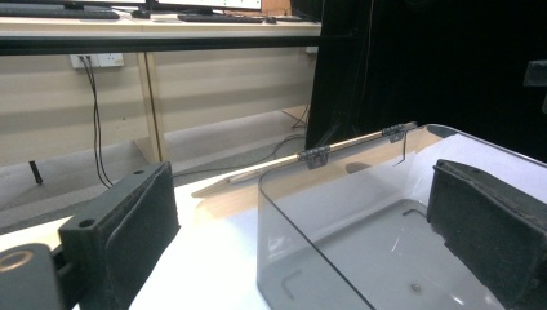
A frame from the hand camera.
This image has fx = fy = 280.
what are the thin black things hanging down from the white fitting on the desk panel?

they're cables plugged into a wall-style outlet.

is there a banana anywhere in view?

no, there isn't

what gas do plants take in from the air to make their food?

carbon dioxide

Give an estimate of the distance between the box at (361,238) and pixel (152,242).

24 centimeters

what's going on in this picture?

a gripper's two dark fingers are over a clear plastic container on a white surface, with desks and keyboards in the background.

